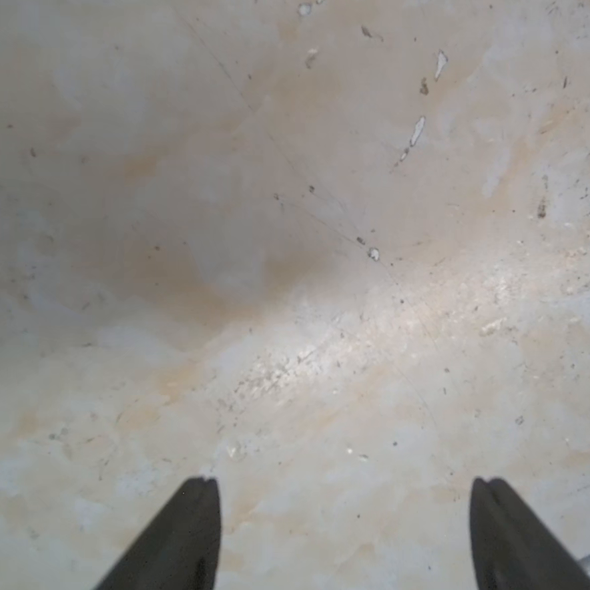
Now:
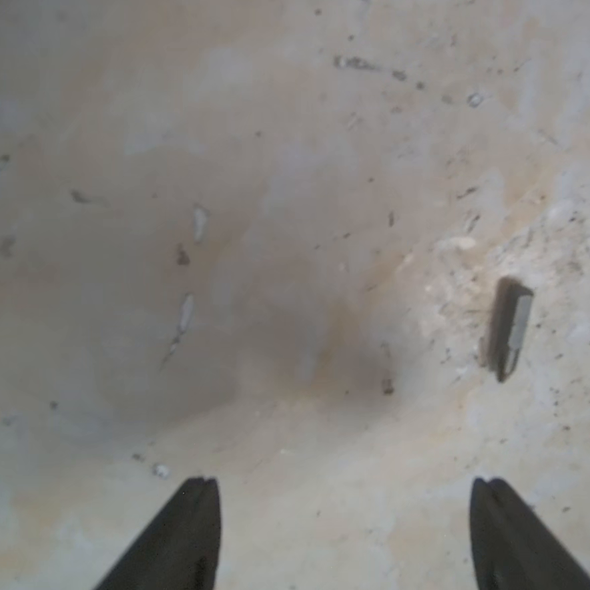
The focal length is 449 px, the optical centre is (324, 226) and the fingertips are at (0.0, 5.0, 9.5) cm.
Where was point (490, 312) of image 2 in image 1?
out of view
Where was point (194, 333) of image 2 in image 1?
[420, 147]
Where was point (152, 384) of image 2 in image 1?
[383, 183]
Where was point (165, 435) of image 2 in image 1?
[383, 226]
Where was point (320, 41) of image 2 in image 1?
out of view
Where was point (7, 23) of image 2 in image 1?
out of view
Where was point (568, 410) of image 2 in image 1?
out of view
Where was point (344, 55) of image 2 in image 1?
out of view
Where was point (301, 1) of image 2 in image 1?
out of view
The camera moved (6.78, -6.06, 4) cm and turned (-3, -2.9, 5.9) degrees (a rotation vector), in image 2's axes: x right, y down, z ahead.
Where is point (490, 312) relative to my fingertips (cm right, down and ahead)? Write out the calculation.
Same point in image 1: out of view, so can't triangulate
Depth by eye ≈ 11.3 cm
Right of the camera ≈ 4.2 cm
Down from the camera ≈ 2.0 cm
From the fingertips = (right, down, depth) - fingertips = (4.2, 2.0, 11.3) - (0.0, 5.0, 9.5) = (4.2, -3.0, 1.8) cm
Between the fingers? no
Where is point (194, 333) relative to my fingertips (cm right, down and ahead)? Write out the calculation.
Same point in image 1: (420, 147)
Lens distortion: small
Without the rotation = (420, 147) rotated by (3, 2.9, -5.9) degrees = (435, 111)
Disparity in x = 435 - 194 = 241 px
Pixels from centre = 435 - 324 = 111 px
Depth = (focal length · move right - pixels from centre · move ahead) / disparity = (449 · 6.78 - 111 · 4) / 241 = (3044.22 - 444) / 241 = 2600.22 / 241 = 10.8 cm
Right of the camera ≈ -3.1 cm
Down from the camera ≈ 2.4 cm
From the fingertips = (right, down, depth) - fingertips = (-3.1, 2.4, 10.8) - (0.0, 5.0, 9.5) = (-3.1, -2.6, 1.3) cm
Between the fingers? no
